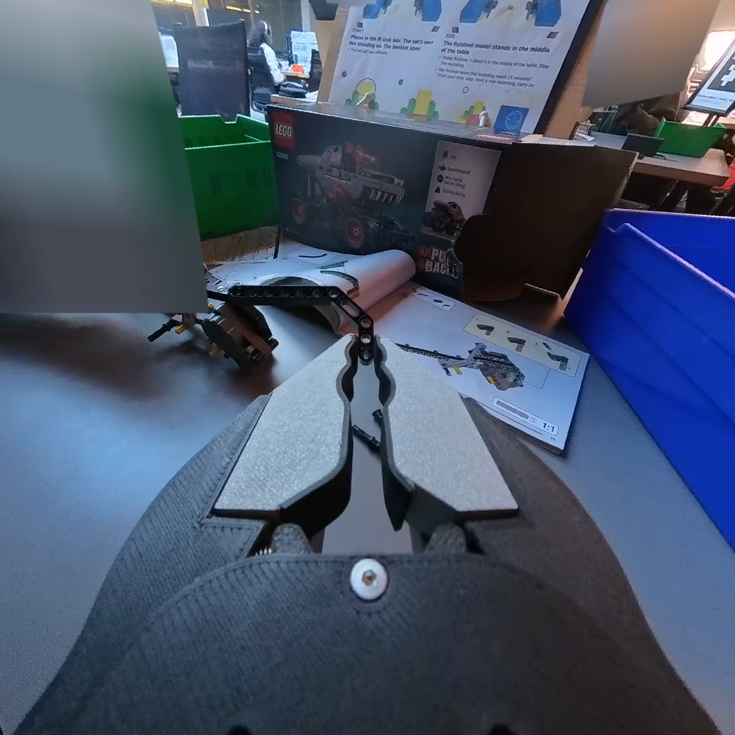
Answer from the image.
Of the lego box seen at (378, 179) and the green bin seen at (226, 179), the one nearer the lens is the lego box.
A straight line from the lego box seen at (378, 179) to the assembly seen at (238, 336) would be 217 millimetres long.
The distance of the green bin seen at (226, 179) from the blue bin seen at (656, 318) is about 450 millimetres.
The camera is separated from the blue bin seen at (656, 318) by 216 millimetres.
